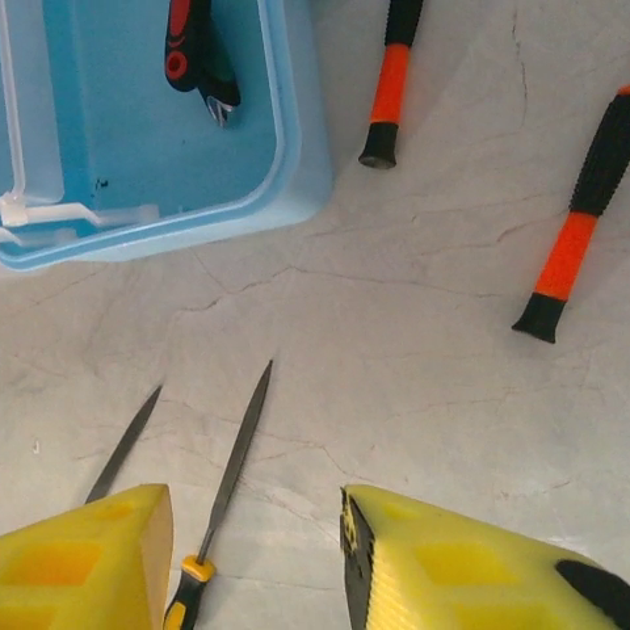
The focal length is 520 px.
[request] To tow the case seen at (148, 118) closer to the centre of the photo, which side of it should the rope be tied to, right or left?
[reply] right
[request] Suppose the picture is rotated 270 degrees counterclockwise. Is the case seen at (148, 118) then in the bottom or top half?
[reply] top
